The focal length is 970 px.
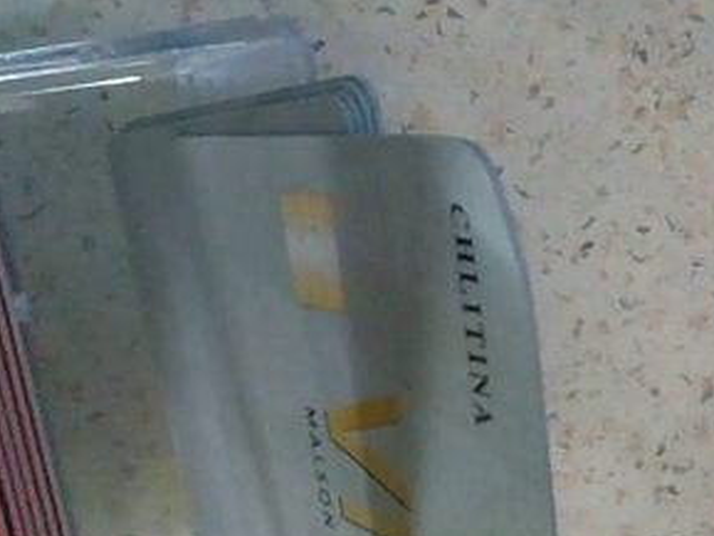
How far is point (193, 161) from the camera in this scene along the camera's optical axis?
0.119 metres

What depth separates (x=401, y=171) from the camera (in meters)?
0.081

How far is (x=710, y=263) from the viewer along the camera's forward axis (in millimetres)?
168

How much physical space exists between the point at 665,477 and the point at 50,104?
0.407 feet

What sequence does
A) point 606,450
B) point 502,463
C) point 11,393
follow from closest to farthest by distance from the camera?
point 502,463 < point 11,393 < point 606,450

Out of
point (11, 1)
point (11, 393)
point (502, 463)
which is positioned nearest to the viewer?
point (502, 463)

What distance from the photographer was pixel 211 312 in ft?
0.416

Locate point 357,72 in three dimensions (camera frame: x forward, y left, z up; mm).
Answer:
(158, 0, 32)

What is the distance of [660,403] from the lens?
0.172 metres

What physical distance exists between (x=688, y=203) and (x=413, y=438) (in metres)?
0.097

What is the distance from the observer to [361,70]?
15.8 cm

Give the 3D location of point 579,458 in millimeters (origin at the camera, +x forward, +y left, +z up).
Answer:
(173, -41, -35)

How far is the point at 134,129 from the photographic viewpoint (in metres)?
0.142

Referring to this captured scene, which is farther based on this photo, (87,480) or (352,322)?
(87,480)

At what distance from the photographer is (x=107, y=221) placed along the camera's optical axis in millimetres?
159

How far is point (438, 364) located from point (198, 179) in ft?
0.155

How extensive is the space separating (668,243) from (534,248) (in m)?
0.024

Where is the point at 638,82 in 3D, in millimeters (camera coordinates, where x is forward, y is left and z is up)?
(161, -48, 32)

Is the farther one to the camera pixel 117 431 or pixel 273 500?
pixel 117 431

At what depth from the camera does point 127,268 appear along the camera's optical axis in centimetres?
16.1

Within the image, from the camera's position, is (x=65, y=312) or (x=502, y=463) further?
(x=65, y=312)

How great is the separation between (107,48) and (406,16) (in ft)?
0.154
